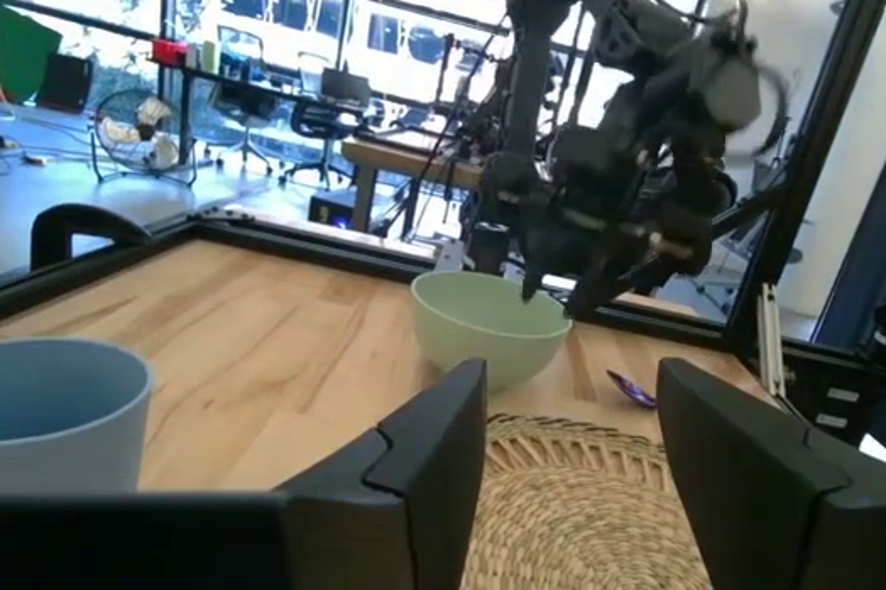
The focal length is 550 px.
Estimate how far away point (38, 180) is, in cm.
339.0
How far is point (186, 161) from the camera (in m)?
4.280
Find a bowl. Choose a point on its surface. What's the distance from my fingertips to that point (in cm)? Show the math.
Where the fingertips would meet: pixel (577, 386), depth ≈ 11.0 cm
Bowl: pixel (516, 338), depth ≈ 46.1 cm
Forward = object depth − fingertip depth = 46.1 − 11.0 = 35.1 cm
Right of the fingertips ≈ -1.9 cm
Down from the fingertips ≈ 2.1 cm
Total distance = √(forward² + right² + down²) = √(35.1² + (-1.9)² + 2.1²) = 35.2 cm
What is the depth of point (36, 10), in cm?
390.2
